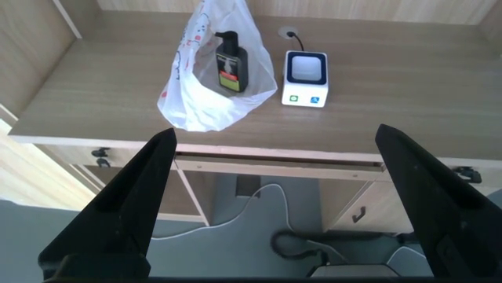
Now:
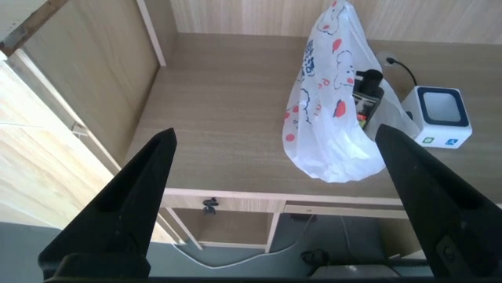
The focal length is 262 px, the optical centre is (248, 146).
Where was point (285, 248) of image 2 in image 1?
[227, 221]
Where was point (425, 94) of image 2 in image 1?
[294, 58]
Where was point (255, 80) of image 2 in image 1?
[160, 51]
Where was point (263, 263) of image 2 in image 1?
[203, 234]
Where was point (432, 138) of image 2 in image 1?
[296, 96]
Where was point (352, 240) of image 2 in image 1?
[291, 214]
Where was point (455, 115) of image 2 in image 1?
[316, 75]
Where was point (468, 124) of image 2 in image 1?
[326, 82]
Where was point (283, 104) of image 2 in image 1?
hidden
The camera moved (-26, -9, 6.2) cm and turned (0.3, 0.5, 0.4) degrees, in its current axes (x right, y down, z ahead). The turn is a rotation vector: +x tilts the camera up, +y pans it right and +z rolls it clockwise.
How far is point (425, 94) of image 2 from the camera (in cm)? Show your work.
Match in image 1: (294, 58)
Lens distortion: small
With the camera's turn undone = (294, 58) rotated by (-0.3, -0.5, -0.4) degrees = (291, 59)
Parallax in x = 291 - 425 = -134 px
Pixels from centre = 291 - 248 = 43 px
Depth = (focal length × move right - pixels from centre × move ahead) / parallax = (262 × (-26) - 43 × 6.2) / (-134) = (-6812 - 266.6) / (-134) = -7078.6 / (-134) = 52.8 cm
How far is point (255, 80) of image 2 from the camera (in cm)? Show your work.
Match in image 1: (160, 51)
Lens distortion: small
With the camera's turn undone = (160, 51) rotated by (-0.3, -0.5, -0.4) degrees = (157, 53)
Parallax in x = 157 - 255 = -98 px
Pixels from centre = 157 - 248 = -91 px
Depth = (focal length × move right - pixels from centre × move ahead) / parallax = (262 × (-26) - (-91) × 6.2) / (-98) = (-6812 - (-564.2)) / (-98) = -6247.8 / (-98) = 63.8 cm
